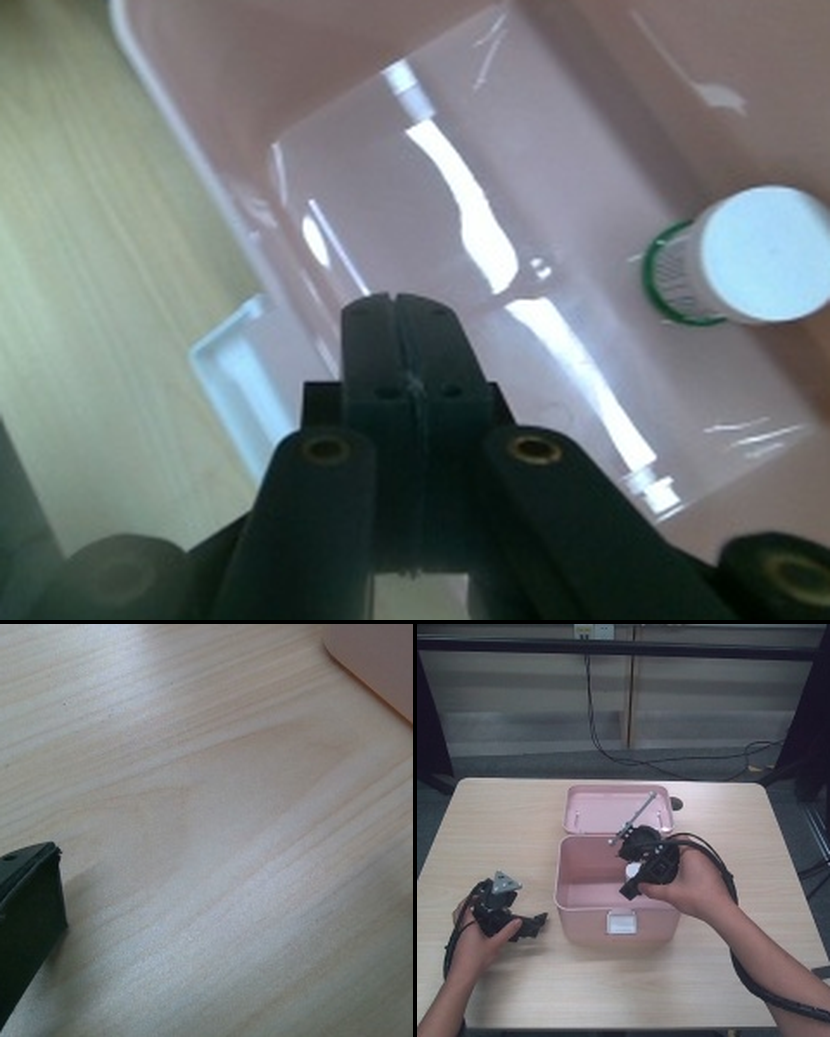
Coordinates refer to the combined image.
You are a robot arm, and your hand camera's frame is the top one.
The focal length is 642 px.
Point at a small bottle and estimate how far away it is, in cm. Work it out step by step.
Position in the image: (763, 251)
Endpoints: (743, 192), (748, 322)
Apparent span = sqrt((748 - 743)**2 + (322 - 192)**2) = 130 px
Actual span ~ 3.8 cm
Depth = focal length * actual span / apparent span = 642 * 3.8 / 130 = 18.8 cm
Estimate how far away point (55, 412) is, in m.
0.267
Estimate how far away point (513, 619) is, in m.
0.066
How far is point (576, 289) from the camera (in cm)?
24.5
